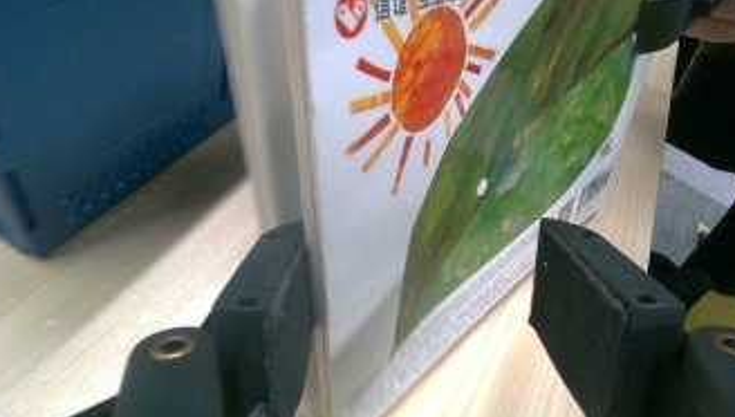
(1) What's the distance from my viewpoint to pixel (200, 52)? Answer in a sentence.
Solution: The depth of pixel (200, 52) is 16.4 centimeters.
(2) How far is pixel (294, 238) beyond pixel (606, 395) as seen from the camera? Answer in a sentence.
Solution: From the viewpoint, pixel (294, 238) is farther than pixel (606, 395) by approximately 2.1 centimeters.
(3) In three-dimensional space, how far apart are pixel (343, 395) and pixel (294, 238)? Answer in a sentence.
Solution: The distance separating pixel (343, 395) and pixel (294, 238) is roughly 4.9 centimeters.
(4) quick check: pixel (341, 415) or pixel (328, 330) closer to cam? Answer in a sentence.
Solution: When pixel (341, 415) and pixel (328, 330) are compared by distance to the camera, the closer is pixel (328, 330).
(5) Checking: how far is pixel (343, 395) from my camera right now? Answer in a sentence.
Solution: Measured from the camera, pixel (343, 395) is 11.8 centimeters away.
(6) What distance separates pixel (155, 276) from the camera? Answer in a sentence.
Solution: Measured from the camera, pixel (155, 276) is 16.1 centimeters away.
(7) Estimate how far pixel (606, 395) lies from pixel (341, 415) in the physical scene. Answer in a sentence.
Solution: From pixel (341, 415) to pixel (606, 395) it is 7.9 centimeters.
